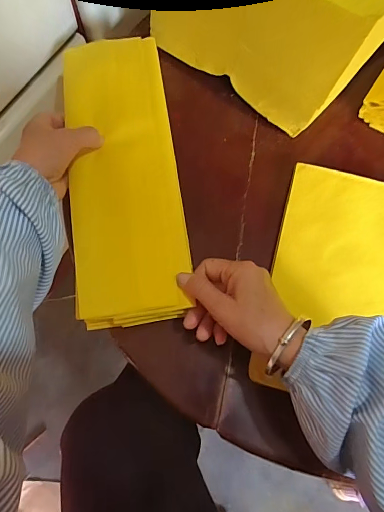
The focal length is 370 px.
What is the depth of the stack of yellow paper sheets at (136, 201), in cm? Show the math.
Opposite edges: (118, 38), (136, 324)
Real size ≈ 32.7 cm
Size in pixels = √((136 − 118)² + (324 − 38)²) = 287 px
Depth = focal length × real size ÷ size in pixels = 370 × 32.7 ÷ 287 = 42.2 cm
